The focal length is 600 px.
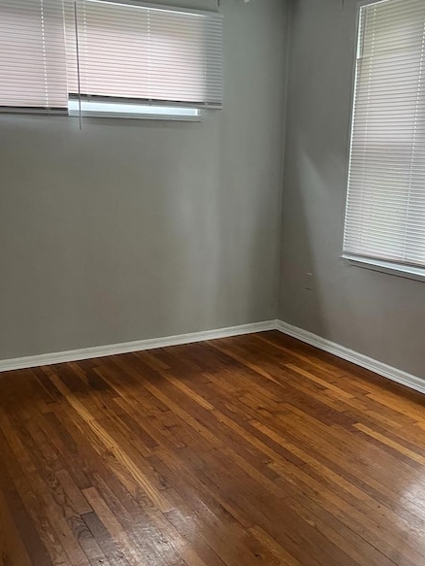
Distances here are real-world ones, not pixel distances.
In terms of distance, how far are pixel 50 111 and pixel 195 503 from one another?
2.51 meters

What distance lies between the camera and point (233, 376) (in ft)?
12.7

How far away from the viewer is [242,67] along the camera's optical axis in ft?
14.4

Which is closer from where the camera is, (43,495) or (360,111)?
(43,495)

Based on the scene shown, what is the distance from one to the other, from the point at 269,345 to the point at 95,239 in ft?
4.91

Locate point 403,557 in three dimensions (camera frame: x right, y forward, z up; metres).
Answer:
(0.68, 2.09, -0.98)

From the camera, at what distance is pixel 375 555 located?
6.89 feet

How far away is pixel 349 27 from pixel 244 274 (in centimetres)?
187

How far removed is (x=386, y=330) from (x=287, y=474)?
5.01ft

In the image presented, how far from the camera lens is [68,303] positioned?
4004 mm

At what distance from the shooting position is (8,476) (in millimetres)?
2608

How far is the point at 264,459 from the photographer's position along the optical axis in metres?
2.78

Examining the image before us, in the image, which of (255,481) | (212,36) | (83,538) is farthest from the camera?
(212,36)

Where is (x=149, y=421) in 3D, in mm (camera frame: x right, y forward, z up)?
(-330, 3165, -734)

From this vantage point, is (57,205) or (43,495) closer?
(43,495)

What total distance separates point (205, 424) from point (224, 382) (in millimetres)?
634

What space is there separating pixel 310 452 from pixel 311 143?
239cm

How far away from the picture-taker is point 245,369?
3.98 metres

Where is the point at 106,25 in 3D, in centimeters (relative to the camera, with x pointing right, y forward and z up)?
(-66, 382, 160)

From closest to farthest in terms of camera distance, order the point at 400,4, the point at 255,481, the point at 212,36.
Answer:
the point at 255,481, the point at 400,4, the point at 212,36

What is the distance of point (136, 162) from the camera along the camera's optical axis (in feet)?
13.4

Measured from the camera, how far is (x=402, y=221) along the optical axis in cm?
367
